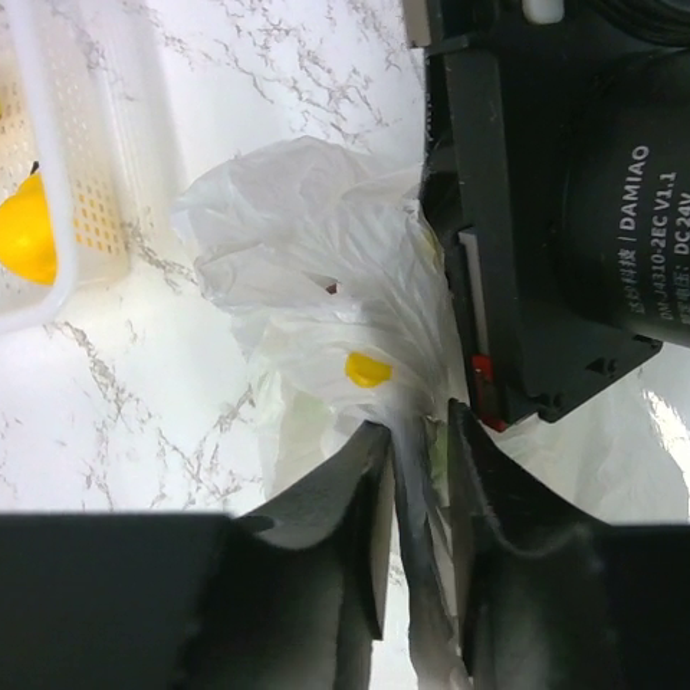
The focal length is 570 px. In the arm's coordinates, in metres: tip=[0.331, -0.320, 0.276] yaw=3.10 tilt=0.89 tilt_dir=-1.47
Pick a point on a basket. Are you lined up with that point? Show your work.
Basket: pixel (17, 43)
Spot straight below the gripper: (420, 417)
Offset right in the image ≈ -0.278 m
Offset up in the image ≈ 0.206 m
Image right, in the arm's axes = (cos(yaw), sin(yaw)) = (cos(3.10), sin(3.10)) = (-0.999, 0.042)
Image up, in the arm's axes = (-sin(yaw), cos(yaw)) = (-0.042, -0.999)
Move = offset right · image right + offset up · image up = -0.278 · (-0.999, 0.042) + 0.206 · (-0.042, -0.999) = (0.269, -0.217) m
New position = tip + move = (0.331, -0.320) + (0.269, -0.217) = (0.600, -0.537) m
Length of the move = √(0.269² + (-0.217)²) = 0.346 m
Lined up (within 0.02 m)? 0.346 ≥ 0.02, so no
